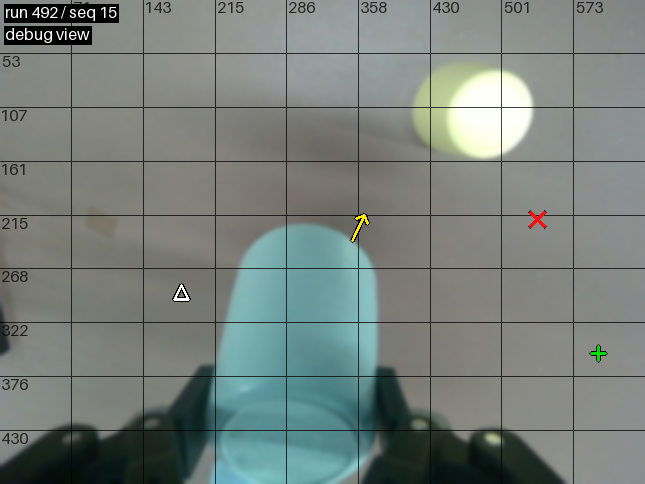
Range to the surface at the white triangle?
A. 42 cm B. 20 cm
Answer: A
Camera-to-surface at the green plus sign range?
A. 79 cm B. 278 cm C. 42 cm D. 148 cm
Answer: C
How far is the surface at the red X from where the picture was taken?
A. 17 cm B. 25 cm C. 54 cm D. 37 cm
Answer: D
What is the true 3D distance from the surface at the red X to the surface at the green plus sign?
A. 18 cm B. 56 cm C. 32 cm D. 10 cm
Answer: A
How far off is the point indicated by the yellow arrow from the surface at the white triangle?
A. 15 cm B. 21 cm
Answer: B
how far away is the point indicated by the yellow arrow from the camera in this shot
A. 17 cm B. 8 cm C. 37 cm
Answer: C
